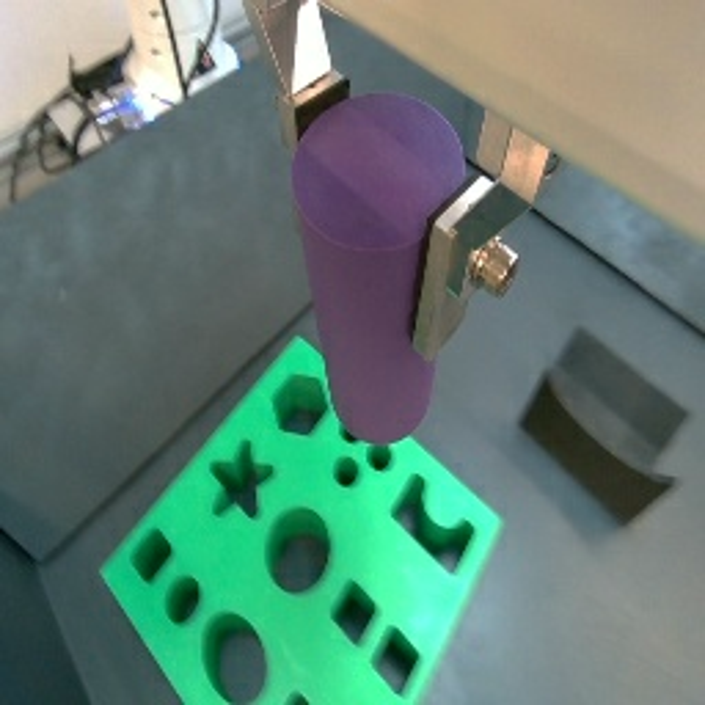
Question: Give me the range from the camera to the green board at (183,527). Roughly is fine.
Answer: 358 mm

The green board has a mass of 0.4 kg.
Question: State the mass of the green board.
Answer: 0.4 kg

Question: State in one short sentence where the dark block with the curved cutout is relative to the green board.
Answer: The dark block is to the right of the green board.

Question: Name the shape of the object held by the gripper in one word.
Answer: Cylinder

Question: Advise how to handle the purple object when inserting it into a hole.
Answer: Keep it upright and lower gently

